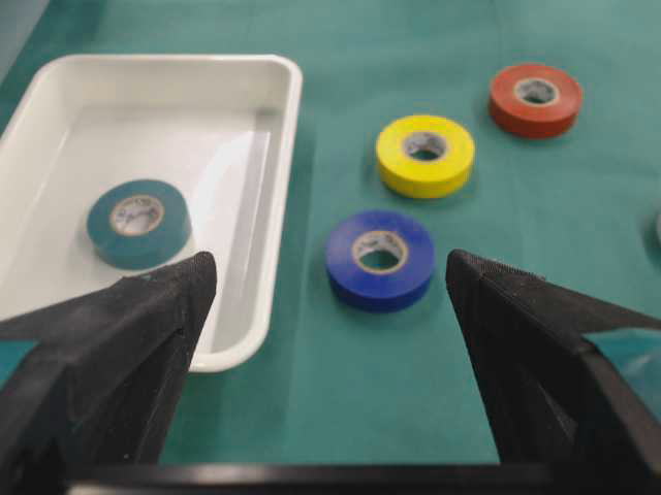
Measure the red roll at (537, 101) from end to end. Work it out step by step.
Actual span ≈ 7.3 cm
Edge pixels: (490, 101), (580, 101)
Span in the image = 580 - 490 = 90 px
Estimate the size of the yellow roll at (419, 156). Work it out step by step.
Actual span ≈ 7.2 cm
Edge pixels: (377, 156), (473, 156)
Span in the image = 473 - 377 = 96 px
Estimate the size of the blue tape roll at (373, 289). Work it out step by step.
Actual span ≈ 7.2 cm
Edge pixels: (325, 261), (434, 261)
Span in the image = 434 - 325 = 109 px
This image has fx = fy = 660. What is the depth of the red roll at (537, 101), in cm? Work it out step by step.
Distance from the camera = focal length · actual span / span in the image = 660 · 7.3 / 90 = 53.5 cm
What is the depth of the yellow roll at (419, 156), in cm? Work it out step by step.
Distance from the camera = focal length · actual span / span in the image = 660 · 7.2 / 96 = 49.5 cm
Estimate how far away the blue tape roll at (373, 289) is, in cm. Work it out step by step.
Distance from the camera = focal length · actual span / span in the image = 660 · 7.2 / 109 = 43.6 cm
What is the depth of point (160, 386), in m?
0.134
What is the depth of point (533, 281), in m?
0.133
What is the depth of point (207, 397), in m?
0.403
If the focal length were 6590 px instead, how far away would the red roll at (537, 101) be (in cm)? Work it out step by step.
Distance from the camera = focal length · actual span / span in the image = 6590 · 7.3 / 90 = 534.5 cm
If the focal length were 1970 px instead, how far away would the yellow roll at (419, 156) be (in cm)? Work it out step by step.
Distance from the camera = focal length · actual span / span in the image = 1970 · 7.2 / 96 = 147.8 cm
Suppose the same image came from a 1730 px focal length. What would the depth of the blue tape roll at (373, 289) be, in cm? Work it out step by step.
Distance from the camera = focal length · actual span / span in the image = 1730 · 7.2 / 109 = 114.3 cm
